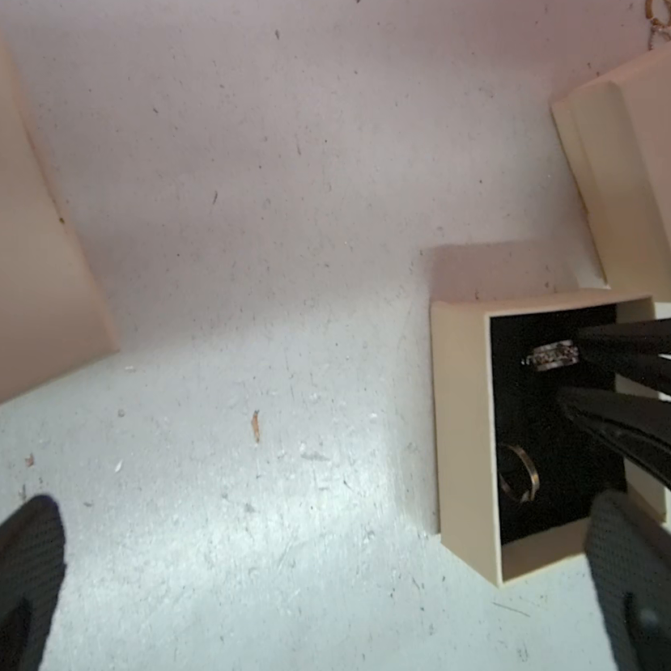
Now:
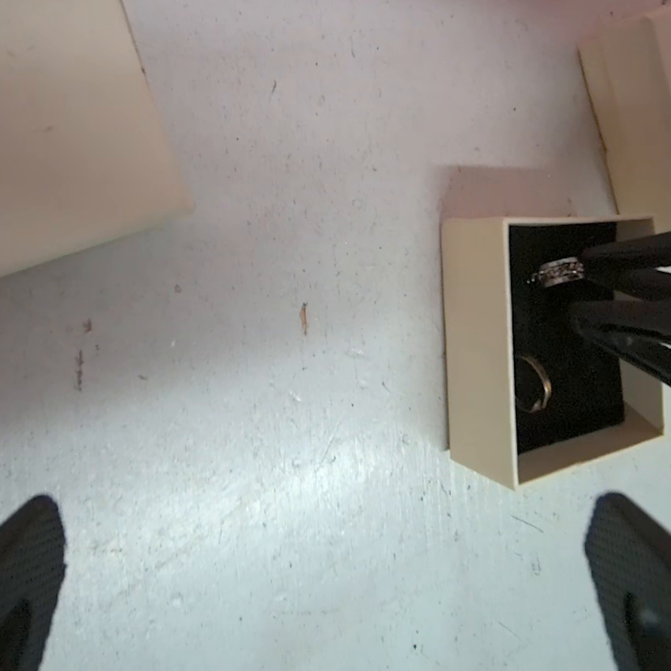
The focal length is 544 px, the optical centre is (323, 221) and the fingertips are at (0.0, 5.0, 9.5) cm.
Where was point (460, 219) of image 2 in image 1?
[426, 304]
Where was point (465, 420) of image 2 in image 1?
[454, 503]
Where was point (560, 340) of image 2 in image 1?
[553, 423]
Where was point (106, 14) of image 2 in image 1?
[20, 172]
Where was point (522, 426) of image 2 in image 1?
[509, 517]
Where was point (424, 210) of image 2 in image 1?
[383, 300]
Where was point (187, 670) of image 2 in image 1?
out of view
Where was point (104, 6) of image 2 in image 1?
[18, 164]
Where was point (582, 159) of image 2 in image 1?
[561, 223]
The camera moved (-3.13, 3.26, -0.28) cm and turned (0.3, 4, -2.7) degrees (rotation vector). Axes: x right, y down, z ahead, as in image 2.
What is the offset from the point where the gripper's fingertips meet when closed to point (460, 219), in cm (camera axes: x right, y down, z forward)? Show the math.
Match in image 1: (426, 304)
Lens distortion: small
Without the rotation = (426, 304) rotated by (-0.3, -4, 2.7) degrees = (383, 310)
Disparity in y = 310 - 219 = 91 px
Pixels from centre = 310 - 221 = 89 px
Depth = (focal length × move down - pixels from centre × move ahead) / disparity = (544 × 3.26 - 89 × (-0.28)) / 91 = (1773.44 - (-24.92)) / 91 = 1798.36 / 91 = 19.8 cm
Right of the camera = (x - centre x) × depth / focal length = (460 - 323) × 19.8 / 544 = 5.0 cm
Down from the camera = (y - centre y) × depth / focal length = (219 - 221) × 19.8 / 544 = -0.1 cm
Offset = (right, down, depth) - fingertips = (5.0, -0.1, 19.8) - (0.0, 5.0, 9.5) = (5.0, -5.1, 10.3) cm
Would closing now pinch that exact spot? no
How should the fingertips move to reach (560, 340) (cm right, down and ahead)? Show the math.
Match in image 1: (553, 423)
Lens distortion: small
Without the rotation = (553, 423) rotated by (-0.3, -4, 2.7) degrees = (500, 430)
Disparity in y = 430 - 340 = 90 px
Pixels from centre = 430 - 221 = 209 px
Depth = (focal length × move down - pixels from centre × move ahead) / disparity = (544 × 3.26 - 209 × (-0.28)) / 90 = (1773.44 - (-58.52)) / 90 = 1831.96 / 90 = 20.4 cm
Right of the camera ≈ 8.9 cm
Down from the camera ≈ 4.1 cm
Offset = (right, down, depth) - fingertips = (8.9, 4.1, 20.4) - (0.0, 5.0, 9.5) = (8.9, -0.9, 10.9) cm
Would closing now pinch that exact spot? no
